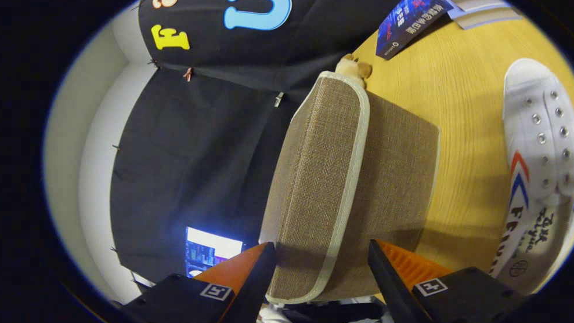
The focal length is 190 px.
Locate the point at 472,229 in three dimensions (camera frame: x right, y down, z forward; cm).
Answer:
(18.0, 7.9, 10.8)

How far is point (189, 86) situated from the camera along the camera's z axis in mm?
1100

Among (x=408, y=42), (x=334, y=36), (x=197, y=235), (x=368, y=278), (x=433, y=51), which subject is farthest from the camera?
(x=197, y=235)

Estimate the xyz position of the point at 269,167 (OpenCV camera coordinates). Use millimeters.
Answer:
(-100, 41, 1076)

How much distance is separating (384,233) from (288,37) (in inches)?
36.99

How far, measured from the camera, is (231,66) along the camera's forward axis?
1.03 metres

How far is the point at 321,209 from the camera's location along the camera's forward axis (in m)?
0.15

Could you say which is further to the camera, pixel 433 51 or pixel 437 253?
pixel 433 51

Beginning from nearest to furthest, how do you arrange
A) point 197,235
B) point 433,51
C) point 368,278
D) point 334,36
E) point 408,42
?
point 368,278 < point 433,51 < point 408,42 < point 334,36 < point 197,235

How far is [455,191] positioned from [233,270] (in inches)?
9.08

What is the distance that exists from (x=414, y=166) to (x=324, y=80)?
14.4 cm

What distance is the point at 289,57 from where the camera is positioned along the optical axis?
34.64 inches

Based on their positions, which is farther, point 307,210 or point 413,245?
point 413,245

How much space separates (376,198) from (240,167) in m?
0.96

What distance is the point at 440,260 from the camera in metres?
0.13

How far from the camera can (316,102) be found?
0.16 m

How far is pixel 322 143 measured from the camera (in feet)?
0.50

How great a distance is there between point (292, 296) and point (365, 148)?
0.593ft

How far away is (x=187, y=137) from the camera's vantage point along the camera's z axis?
1052mm

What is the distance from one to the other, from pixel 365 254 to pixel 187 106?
1286mm

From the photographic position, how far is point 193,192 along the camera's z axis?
101.1 centimetres

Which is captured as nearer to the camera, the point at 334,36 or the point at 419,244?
the point at 419,244

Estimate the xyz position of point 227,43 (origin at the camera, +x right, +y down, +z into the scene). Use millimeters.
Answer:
(-363, -726, 805)
